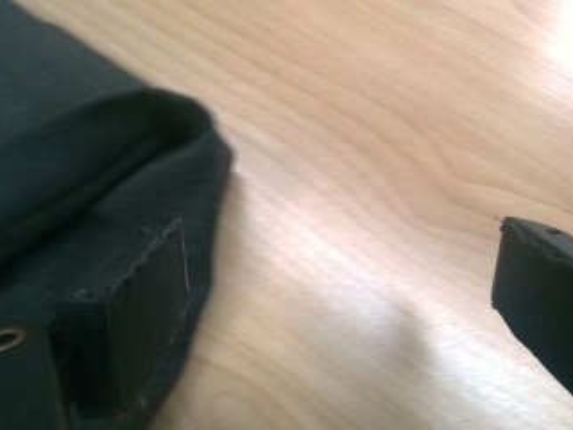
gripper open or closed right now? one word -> Open
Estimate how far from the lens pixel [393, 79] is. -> 17.8 centimetres
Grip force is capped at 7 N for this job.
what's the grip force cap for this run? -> The grip force cap is 7 N.
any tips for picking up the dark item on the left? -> Pinch a raised fold and lift slowly, since it looks soft and will change shape.
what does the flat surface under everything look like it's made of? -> It looks like light wood or a wood-grain laminate.
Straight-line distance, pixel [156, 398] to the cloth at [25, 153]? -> 10.2 centimetres
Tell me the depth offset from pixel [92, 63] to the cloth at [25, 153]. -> -3.0 centimetres
